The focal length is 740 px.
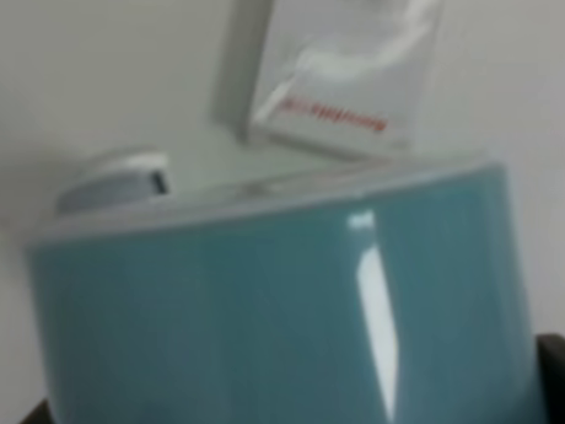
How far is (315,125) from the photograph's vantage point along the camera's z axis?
0.358 meters

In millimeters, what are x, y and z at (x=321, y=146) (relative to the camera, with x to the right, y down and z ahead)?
(20, -33, 375)

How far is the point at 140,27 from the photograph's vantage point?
379 millimetres

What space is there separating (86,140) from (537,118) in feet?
0.758

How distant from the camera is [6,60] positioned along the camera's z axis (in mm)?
381

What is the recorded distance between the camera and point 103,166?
0.373m

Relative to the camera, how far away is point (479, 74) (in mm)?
379

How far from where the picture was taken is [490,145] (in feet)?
1.251

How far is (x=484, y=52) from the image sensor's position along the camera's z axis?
1.239ft

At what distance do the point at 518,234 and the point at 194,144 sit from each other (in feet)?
0.569

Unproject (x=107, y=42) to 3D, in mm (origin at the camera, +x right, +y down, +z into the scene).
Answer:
(-88, -85, 380)

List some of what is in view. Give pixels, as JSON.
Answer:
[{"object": "sharpener", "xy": [290, 326]}]

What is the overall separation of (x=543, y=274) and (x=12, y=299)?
27.3cm

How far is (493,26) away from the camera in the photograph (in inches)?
14.82

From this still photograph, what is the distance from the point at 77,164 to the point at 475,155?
7.97 inches
